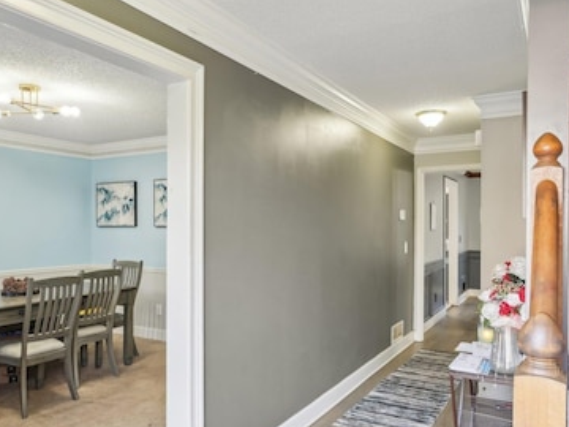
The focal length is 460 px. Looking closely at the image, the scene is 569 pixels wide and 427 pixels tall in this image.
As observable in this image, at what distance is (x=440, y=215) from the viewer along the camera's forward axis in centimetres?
727

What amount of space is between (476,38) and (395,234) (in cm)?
267

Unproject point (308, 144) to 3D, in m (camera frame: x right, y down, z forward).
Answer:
(0.18, -0.48, 3.32)

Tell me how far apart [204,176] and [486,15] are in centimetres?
163

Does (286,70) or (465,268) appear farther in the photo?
(465,268)

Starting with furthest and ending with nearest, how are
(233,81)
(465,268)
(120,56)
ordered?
(465,268)
(233,81)
(120,56)

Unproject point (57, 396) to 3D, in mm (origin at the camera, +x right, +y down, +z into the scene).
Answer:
(-1850, 1496, 3612)

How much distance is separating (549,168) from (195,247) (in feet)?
5.08

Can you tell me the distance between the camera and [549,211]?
97cm

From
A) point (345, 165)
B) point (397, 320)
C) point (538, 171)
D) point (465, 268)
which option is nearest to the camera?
point (538, 171)

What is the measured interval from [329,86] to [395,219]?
2087 millimetres

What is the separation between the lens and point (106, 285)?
3.95 metres

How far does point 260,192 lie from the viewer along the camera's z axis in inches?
108

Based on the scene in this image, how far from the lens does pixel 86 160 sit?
243 inches

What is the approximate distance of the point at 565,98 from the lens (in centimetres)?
125

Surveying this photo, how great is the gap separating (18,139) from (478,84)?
192 inches

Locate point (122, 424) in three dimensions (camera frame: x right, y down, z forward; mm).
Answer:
(-1141, 1493, 3105)

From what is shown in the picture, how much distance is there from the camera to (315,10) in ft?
7.57

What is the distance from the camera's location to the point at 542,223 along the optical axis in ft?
3.15

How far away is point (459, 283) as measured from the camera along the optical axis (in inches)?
332

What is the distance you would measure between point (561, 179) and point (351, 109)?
2.93 m

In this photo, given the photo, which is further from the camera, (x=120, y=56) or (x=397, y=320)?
(x=397, y=320)

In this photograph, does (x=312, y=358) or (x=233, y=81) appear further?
(x=312, y=358)
